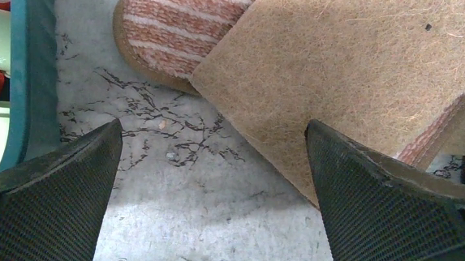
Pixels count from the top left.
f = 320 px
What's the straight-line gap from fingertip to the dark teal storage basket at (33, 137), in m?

~0.071 metres.

